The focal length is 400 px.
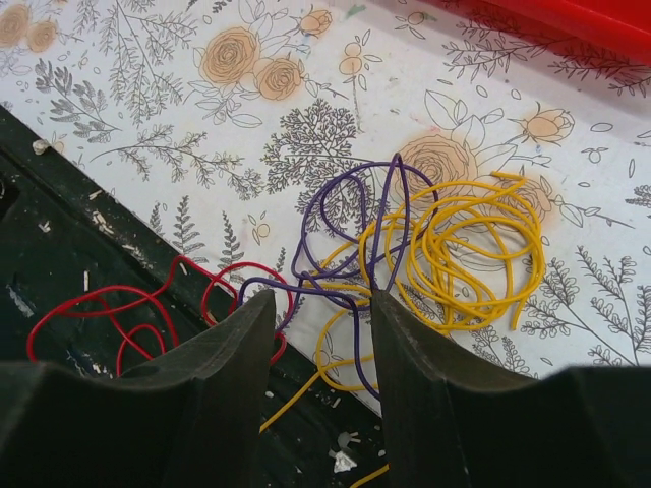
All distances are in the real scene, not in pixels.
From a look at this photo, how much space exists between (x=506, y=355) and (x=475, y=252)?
0.05 m

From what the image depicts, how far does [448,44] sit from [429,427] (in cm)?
19.9

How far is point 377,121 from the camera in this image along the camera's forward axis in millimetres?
207

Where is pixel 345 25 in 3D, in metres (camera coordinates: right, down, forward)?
(0.011, -0.126, 0.224)

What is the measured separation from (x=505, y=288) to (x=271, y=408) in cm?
12.5

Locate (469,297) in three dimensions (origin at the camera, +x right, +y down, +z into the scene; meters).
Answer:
(0.063, 0.022, 0.176)

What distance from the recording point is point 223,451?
0.07 meters

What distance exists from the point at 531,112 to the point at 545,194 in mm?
41

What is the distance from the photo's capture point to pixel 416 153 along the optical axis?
0.647ft

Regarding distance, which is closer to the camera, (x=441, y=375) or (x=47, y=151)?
(x=441, y=375)

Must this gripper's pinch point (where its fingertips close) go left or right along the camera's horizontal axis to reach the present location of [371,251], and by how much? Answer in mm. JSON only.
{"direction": "right", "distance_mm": 23}

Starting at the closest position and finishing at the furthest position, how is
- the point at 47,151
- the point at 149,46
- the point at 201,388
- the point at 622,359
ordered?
the point at 201,388 → the point at 622,359 → the point at 149,46 → the point at 47,151

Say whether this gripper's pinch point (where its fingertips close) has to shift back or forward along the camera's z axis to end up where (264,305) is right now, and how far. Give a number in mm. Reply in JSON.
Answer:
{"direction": "back", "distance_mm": 26}

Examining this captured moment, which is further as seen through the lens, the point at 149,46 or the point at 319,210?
the point at 149,46

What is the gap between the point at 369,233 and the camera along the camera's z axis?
19.3 cm

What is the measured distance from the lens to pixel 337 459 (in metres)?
0.18

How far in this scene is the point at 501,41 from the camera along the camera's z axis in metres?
0.20

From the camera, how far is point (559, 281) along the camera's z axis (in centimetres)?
16.7

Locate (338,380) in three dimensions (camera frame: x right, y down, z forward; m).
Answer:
(0.006, 0.062, 0.187)

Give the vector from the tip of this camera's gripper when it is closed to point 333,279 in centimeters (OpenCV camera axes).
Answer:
(0.5, -0.4, 4.8)

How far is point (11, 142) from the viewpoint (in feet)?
0.98

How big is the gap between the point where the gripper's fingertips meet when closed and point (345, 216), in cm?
6.4

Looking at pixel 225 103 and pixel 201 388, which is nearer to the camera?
pixel 201 388

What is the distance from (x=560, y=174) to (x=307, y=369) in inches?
5.79

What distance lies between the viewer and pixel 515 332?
0.17 m

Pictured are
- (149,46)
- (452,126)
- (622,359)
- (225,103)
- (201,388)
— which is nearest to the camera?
(201,388)
